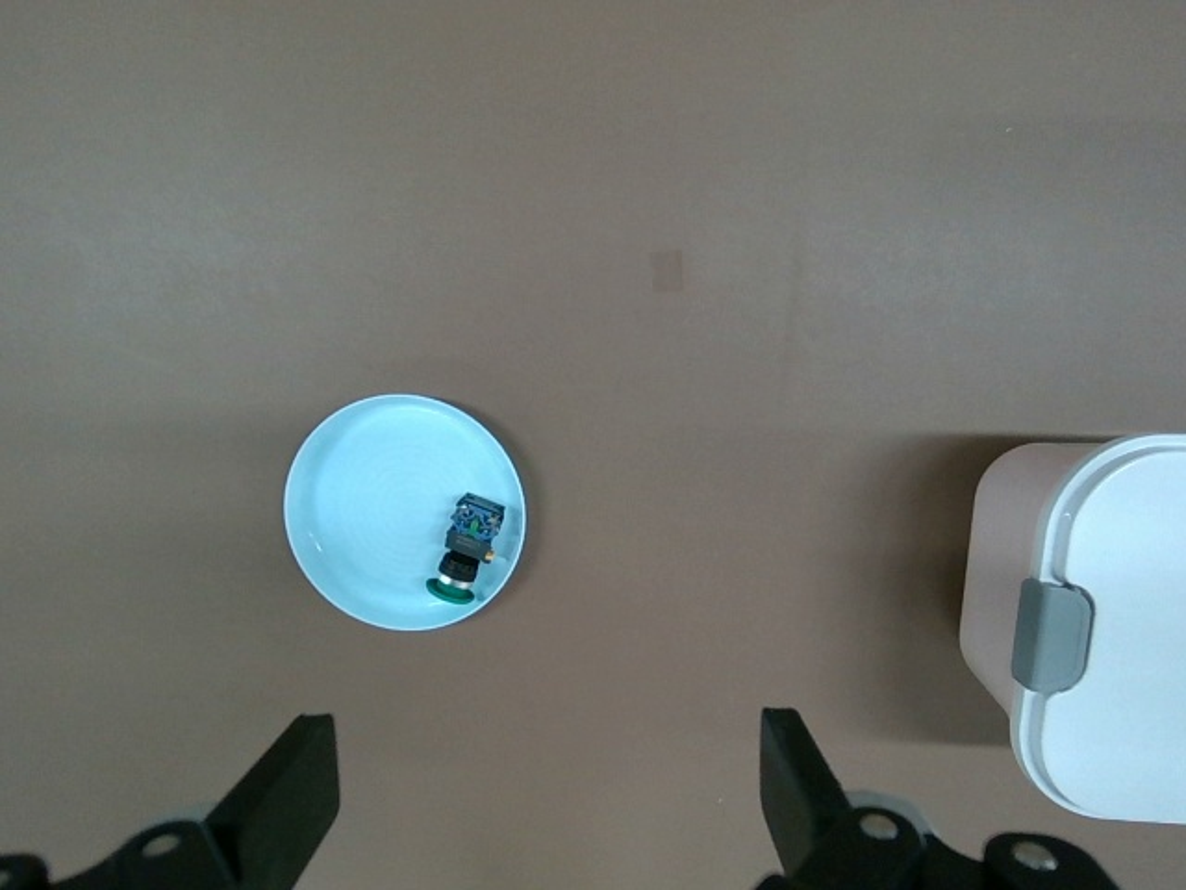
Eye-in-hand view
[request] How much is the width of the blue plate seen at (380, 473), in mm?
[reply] 183 millimetres
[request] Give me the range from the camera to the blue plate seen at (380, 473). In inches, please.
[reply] 22 inches
